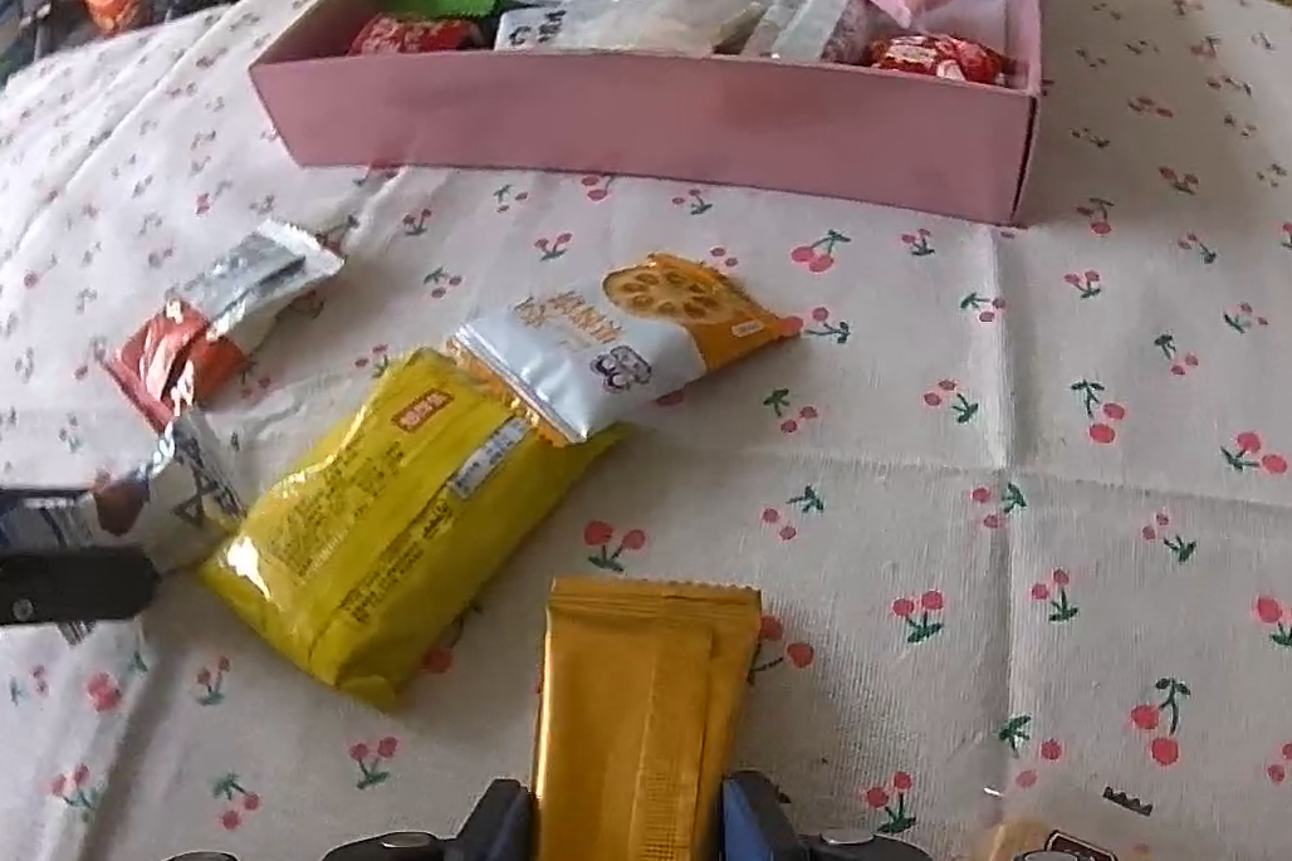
If the gold bar wrapper and the yellow pack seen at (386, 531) were both pushed leftward across the camera's view, which of the yellow pack or the gold bar wrapper would be in the lead? the yellow pack
Which way, right or left, should you tell someone standing in front of the camera and facing it to turn so the yellow pack is straight ahead? right
